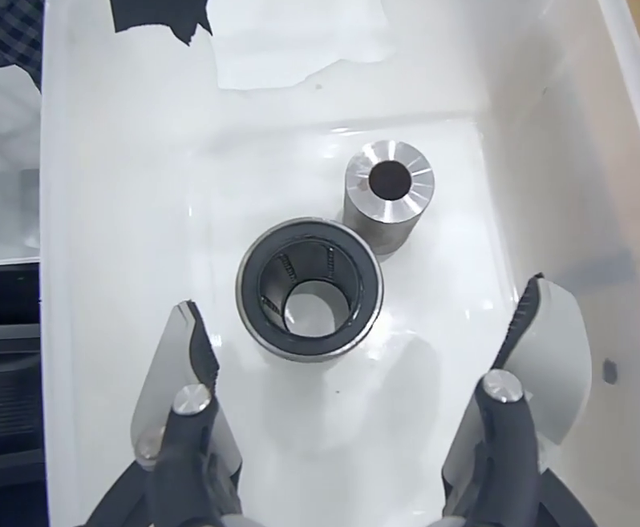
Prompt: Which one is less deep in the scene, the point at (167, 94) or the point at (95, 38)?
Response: point at (95, 38)

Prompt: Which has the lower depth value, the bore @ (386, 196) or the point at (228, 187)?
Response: bore @ (386, 196)

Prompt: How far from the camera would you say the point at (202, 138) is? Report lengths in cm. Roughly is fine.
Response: 22

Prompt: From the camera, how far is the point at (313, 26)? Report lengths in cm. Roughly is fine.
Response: 16

